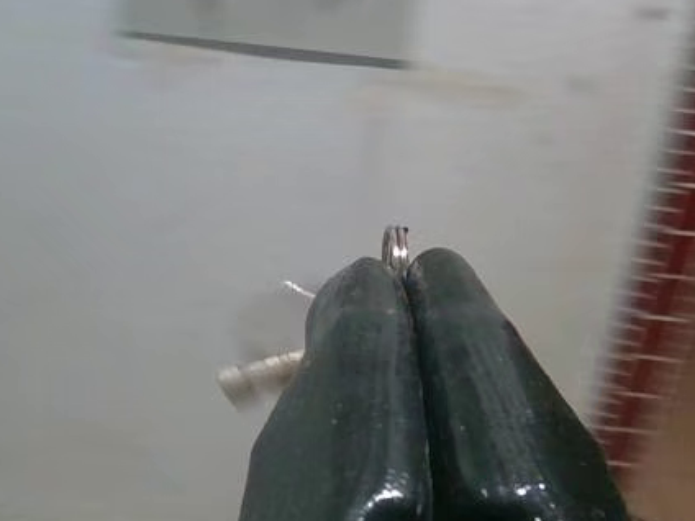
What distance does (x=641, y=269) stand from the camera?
715mm

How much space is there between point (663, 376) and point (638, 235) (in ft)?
0.593

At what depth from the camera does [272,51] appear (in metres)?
0.654

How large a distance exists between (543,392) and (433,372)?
1.1 cm

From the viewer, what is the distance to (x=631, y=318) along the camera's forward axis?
29.16 inches

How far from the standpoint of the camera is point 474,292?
8.3 centimetres

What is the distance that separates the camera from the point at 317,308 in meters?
0.084

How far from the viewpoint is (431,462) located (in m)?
0.062

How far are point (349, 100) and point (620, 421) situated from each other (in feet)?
1.608

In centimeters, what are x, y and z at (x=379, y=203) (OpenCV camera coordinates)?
(3.4, -6.1, 71.6)

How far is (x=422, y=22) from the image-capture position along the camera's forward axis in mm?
635

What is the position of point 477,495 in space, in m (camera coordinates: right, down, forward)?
(0.011, 0.020, 0.057)

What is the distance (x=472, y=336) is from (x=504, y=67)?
628 mm

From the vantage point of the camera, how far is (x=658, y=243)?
2.292 ft
